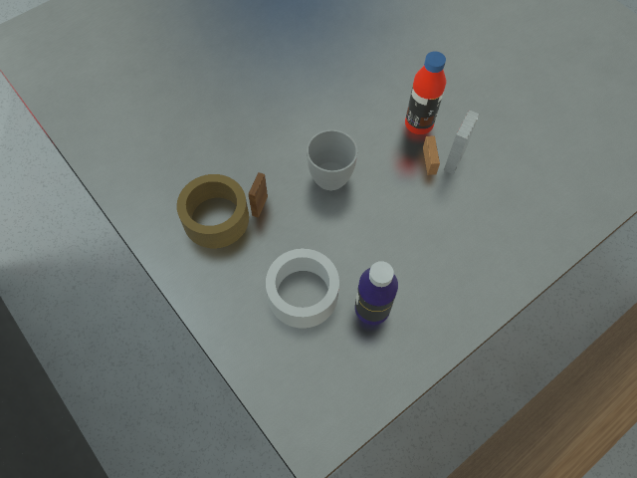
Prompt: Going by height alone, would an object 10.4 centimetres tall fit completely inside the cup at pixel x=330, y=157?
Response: no

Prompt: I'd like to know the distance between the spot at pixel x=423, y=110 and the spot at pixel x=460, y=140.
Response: approximately 9.2 centimetres

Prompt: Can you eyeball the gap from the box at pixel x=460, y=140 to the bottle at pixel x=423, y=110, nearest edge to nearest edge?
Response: approximately 5.1 centimetres

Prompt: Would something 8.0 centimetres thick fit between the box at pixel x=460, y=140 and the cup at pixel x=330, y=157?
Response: yes

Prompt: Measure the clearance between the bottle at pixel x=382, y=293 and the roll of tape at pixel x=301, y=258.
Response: approximately 2.6 centimetres

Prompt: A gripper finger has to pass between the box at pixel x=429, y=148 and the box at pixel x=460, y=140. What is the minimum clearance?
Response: approximately 1.3 centimetres

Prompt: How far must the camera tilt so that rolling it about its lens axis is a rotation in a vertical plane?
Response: approximately 63 deg

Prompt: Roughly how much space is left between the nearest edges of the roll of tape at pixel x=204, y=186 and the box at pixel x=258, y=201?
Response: approximately 0.5 centimetres

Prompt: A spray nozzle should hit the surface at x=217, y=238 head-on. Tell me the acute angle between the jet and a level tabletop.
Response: approximately 0 deg

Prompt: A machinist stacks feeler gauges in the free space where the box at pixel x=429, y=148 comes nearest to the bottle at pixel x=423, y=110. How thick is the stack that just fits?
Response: approximately 2.7 centimetres

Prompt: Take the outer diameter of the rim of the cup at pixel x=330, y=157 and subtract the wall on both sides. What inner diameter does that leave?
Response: approximately 7.2 centimetres

